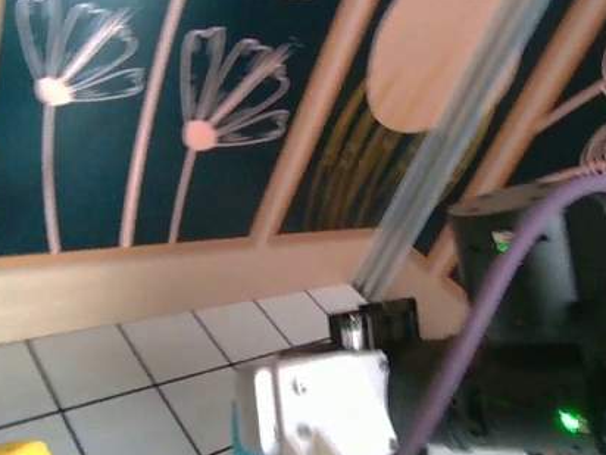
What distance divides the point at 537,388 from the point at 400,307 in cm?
9.7

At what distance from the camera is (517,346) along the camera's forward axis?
0.862ft

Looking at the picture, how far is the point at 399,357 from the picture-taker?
30.1 cm

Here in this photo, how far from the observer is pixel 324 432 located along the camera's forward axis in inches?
10.24

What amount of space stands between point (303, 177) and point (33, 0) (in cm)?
36.6

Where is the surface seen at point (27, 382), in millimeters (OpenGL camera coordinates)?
(-267, -150, -568)

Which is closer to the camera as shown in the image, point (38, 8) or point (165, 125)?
point (38, 8)

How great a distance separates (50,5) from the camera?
438 millimetres

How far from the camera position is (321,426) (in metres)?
0.261

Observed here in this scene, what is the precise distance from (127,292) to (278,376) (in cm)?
44.6

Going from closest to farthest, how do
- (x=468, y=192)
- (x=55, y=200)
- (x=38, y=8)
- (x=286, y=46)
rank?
(x=38, y=8) < (x=55, y=200) < (x=286, y=46) < (x=468, y=192)

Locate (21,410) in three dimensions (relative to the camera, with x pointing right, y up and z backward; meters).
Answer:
(-0.261, -0.169, -0.542)

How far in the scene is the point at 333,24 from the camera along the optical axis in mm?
605

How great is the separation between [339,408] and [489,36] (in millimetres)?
643

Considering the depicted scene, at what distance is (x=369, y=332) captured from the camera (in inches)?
11.94

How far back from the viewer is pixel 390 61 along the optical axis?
690mm

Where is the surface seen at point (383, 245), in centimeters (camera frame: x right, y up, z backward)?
(12.7, -2.8, -91.5)

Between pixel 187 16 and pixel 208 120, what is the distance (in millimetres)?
107

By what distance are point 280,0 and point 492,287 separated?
0.409m

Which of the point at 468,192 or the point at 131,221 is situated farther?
the point at 468,192

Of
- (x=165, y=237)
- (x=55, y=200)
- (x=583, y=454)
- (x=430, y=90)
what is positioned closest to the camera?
(x=583, y=454)

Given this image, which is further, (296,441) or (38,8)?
(38,8)

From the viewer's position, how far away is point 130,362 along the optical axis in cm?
63.8
